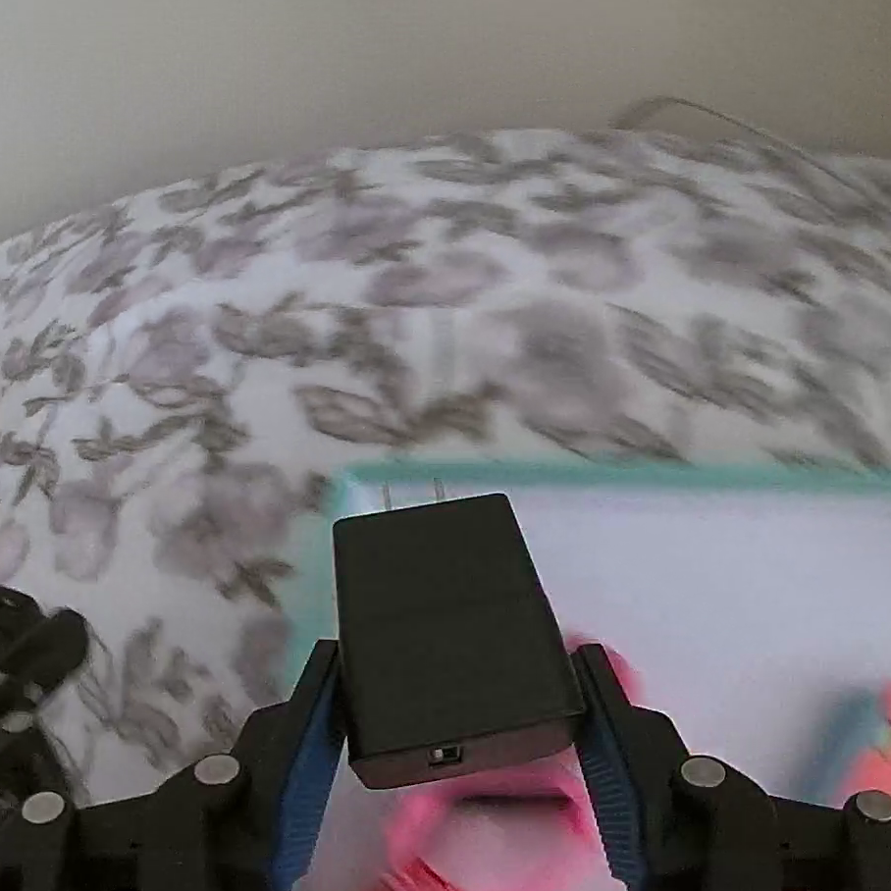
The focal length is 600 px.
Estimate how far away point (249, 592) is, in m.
0.24
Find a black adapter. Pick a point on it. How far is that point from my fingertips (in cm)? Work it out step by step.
Where the fingertips would meet: pixel (457, 662), depth ≈ 12.9 cm
Black adapter: pixel (460, 680), depth ≈ 10.2 cm
Ahead = object depth − fingertip depth = 10.2 − 12.9 = -2.7 cm
Right of the fingertips ≈ 0.0 cm
Down from the fingertips ≈ -0.4 cm
Distance = √(ahead² + right² + down²) = √((-2.7)² + 0.0² + (-0.4)²) = 2.7 cm
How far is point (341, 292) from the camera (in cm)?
30.8
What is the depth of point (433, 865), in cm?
16.2
